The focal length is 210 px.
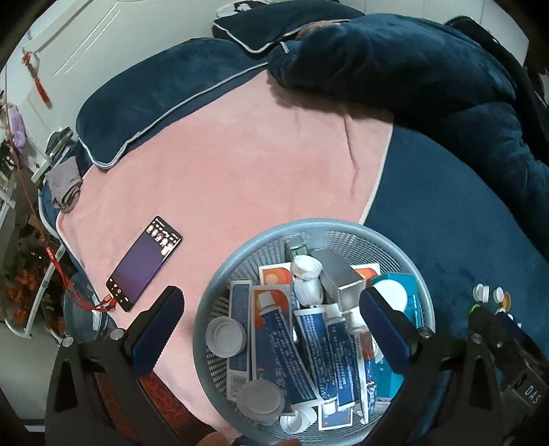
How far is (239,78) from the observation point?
0.50 m

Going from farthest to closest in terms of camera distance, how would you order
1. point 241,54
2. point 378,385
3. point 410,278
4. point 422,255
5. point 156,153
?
point 241,54
point 156,153
point 422,255
point 410,278
point 378,385

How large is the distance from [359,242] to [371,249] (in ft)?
0.05

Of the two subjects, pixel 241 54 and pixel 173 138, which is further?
pixel 241 54

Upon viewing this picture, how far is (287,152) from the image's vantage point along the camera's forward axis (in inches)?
14.83

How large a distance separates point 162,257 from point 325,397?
0.28 m

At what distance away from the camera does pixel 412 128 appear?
42.2 cm

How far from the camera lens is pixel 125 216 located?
12.09 inches

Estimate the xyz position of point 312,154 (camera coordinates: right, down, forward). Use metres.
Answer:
(0.072, -0.141, 0.375)

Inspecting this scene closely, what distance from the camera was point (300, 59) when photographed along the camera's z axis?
0.30 metres

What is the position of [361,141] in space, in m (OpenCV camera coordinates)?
(0.185, -0.187, 0.393)

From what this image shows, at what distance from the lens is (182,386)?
8.24 inches

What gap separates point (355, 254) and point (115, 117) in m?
0.58

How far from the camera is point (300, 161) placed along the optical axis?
36.5cm

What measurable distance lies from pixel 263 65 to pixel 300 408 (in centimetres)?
79.6

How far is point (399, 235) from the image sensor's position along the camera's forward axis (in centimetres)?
29.5

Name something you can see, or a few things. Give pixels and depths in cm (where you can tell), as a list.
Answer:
- rumpled navy duvet [395, 65]
- pink blanket [220, 165]: 36.2 cm

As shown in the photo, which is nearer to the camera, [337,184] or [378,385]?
[378,385]
